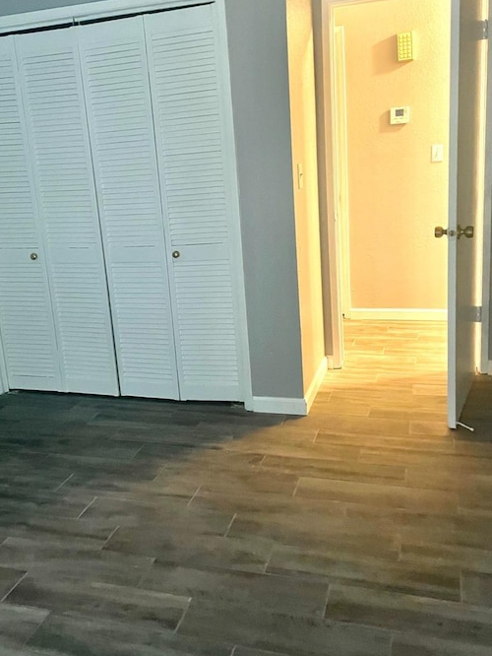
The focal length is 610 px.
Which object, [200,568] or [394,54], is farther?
[394,54]

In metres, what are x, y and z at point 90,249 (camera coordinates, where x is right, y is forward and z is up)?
(-0.84, 3.22, 0.42)

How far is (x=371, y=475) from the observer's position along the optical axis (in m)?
2.54

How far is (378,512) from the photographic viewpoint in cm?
229

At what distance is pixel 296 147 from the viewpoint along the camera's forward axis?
287cm

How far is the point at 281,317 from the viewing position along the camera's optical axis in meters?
3.02

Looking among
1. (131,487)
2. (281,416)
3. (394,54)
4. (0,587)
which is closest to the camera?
(0,587)

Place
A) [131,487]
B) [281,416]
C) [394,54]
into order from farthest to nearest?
[394,54]
[281,416]
[131,487]

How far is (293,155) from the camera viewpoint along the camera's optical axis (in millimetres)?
2799

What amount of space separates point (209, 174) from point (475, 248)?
1.44 meters

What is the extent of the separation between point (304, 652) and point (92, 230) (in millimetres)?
2252

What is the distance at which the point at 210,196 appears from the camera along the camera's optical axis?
297cm

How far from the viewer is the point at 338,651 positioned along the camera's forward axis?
170 centimetres

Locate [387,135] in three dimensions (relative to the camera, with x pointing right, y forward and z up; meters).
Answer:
(1.00, 4.25, 1.36)

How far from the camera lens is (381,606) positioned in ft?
6.06

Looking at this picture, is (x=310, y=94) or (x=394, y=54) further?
(x=394, y=54)

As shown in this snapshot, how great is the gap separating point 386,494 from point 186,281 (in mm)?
1429

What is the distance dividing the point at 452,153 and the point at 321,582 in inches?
68.1

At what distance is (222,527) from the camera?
2.25 m

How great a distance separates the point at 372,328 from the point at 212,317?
1.67 metres

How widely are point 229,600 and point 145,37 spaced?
7.98 feet

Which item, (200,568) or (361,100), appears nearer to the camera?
(200,568)

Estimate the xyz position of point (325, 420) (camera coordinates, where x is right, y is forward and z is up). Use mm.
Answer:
(391, 3048, -452)
